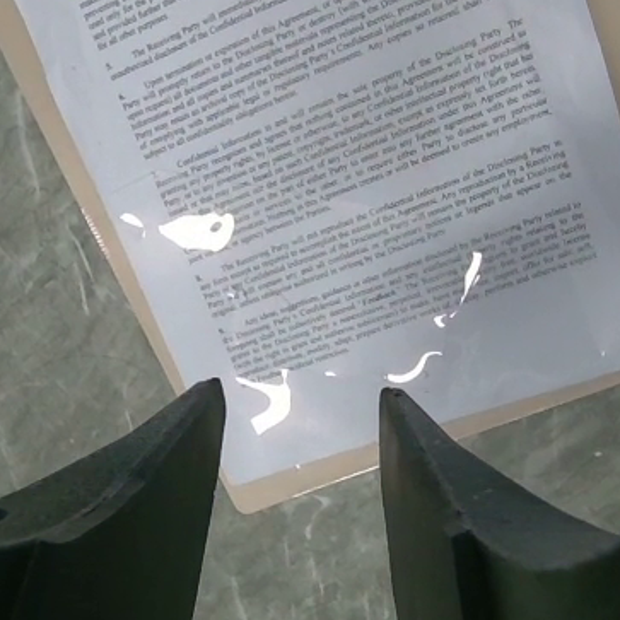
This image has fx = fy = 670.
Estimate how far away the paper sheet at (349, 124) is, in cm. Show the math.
Physical size ≈ 20.8 cm
Opposite edges: (103, 197), (599, 51)
Size in pixels = √((599 − 103)² + (197 − 51)²) = 517 px
Distance from the camera = focal length × physical size ÷ size in pixels = 670 × 20.8 ÷ 517 = 27.0 cm
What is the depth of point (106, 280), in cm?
30.2
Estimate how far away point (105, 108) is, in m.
0.278
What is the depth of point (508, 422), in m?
0.292
